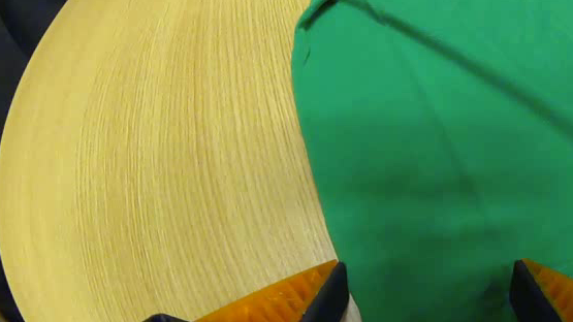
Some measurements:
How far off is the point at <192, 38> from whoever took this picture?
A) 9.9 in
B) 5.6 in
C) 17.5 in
A

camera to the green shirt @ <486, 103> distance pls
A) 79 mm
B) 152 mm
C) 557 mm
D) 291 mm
B

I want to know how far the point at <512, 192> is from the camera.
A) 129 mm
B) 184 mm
A

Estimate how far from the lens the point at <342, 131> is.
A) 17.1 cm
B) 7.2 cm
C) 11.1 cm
A

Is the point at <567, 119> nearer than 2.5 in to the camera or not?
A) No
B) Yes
A

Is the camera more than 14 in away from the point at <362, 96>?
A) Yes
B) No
B

